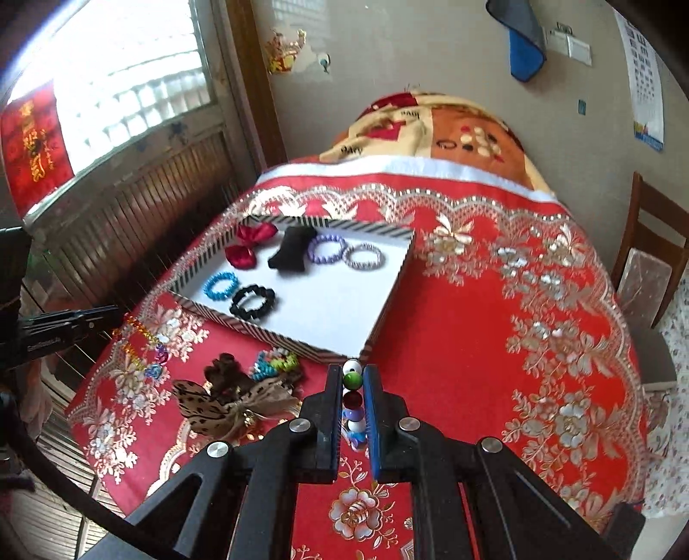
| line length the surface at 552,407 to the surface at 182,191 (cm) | 87.1 |
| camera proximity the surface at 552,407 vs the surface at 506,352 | surface at 552,407 |
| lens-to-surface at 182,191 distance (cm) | 57.6 |
